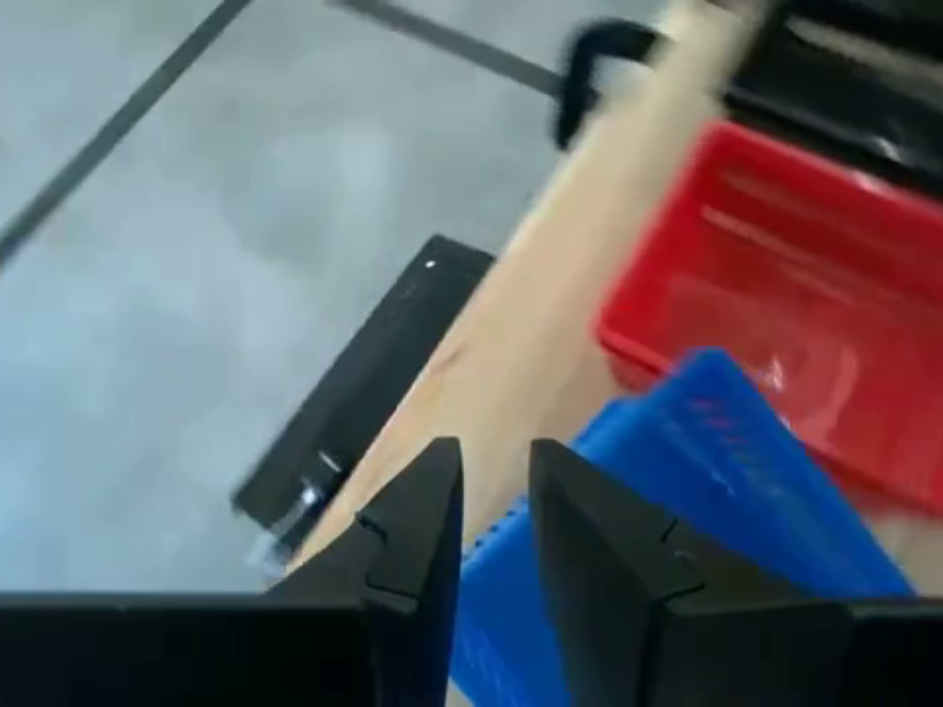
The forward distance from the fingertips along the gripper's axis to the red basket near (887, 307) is 192 mm.
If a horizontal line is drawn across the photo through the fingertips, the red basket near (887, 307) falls above it.
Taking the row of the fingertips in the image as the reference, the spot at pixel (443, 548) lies below it.
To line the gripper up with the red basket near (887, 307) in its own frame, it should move 196 mm right and 23 mm down.
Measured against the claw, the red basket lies right.
